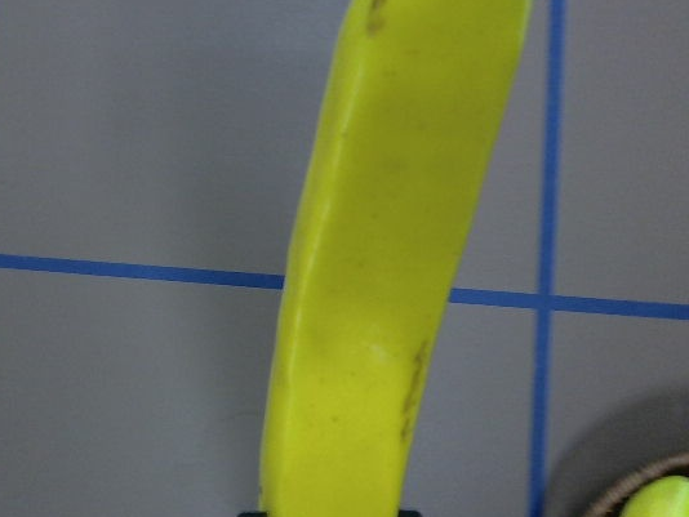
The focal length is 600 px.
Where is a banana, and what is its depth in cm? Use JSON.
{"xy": [426, 56], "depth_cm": 10.0}
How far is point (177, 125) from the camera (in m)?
0.421
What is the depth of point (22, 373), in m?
0.441
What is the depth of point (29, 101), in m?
0.432
